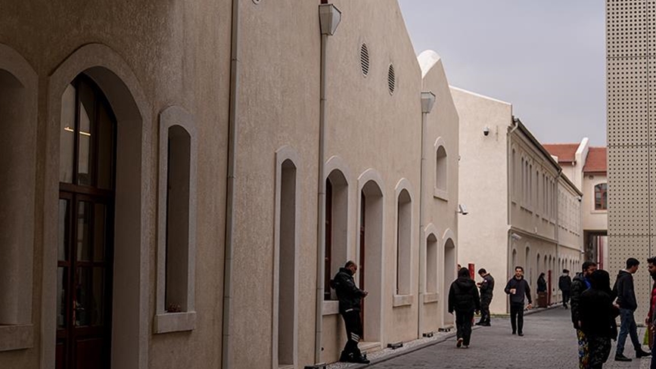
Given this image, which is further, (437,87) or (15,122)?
(437,87)

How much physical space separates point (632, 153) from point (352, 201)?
7.57m

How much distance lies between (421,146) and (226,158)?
470 inches

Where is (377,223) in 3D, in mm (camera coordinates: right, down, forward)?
(998, 779, 20916)

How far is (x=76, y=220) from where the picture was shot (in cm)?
1049

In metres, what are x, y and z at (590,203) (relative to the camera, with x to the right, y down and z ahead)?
(18.79, 1.33, 75.00)

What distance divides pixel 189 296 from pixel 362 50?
29.3 feet

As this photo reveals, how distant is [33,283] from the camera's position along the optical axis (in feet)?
30.2

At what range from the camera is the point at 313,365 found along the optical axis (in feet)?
54.1

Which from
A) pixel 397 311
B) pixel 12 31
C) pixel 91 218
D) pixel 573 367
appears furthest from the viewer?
pixel 397 311

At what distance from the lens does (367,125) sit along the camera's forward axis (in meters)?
20.0

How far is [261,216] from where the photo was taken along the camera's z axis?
47.5ft

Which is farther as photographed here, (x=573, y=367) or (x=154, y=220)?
(x=573, y=367)

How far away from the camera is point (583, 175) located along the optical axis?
74843 millimetres

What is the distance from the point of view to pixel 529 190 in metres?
48.0

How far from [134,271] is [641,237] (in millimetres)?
15251

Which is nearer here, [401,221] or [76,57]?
[76,57]

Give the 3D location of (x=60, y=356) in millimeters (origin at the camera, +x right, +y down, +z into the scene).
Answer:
(-2616, 1686, 10222)

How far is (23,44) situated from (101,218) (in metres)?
2.57

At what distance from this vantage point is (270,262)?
14.8 meters

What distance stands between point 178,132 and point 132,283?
6.64ft

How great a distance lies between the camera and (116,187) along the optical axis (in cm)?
1116

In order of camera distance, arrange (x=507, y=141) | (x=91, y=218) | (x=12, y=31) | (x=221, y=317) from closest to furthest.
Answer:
(x=12, y=31)
(x=91, y=218)
(x=221, y=317)
(x=507, y=141)
